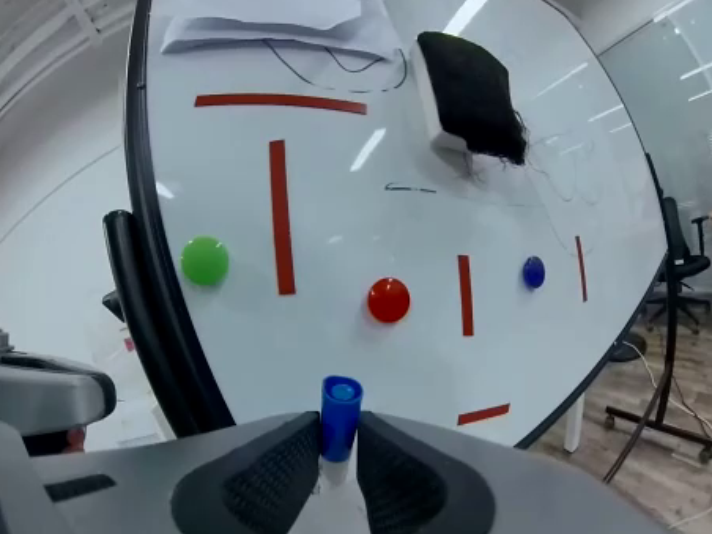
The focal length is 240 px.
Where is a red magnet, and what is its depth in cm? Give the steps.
Pixel: (389, 301)
Endpoints: (371, 318), (404, 285)
Size in the image = √((404 − 371)² + (318 − 285)²) = 47 px
True size ≈ 3.1 cm
Distance from the camera = focal length × true size / size in the image = 240 × 3.1 / 47 = 15.8 cm
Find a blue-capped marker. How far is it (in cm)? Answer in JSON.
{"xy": [339, 419], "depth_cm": 10.0}
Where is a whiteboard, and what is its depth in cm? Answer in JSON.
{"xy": [541, 352], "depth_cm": 19.6}
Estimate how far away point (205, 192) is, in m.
0.137
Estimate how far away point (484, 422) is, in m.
0.182
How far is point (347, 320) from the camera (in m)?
0.156
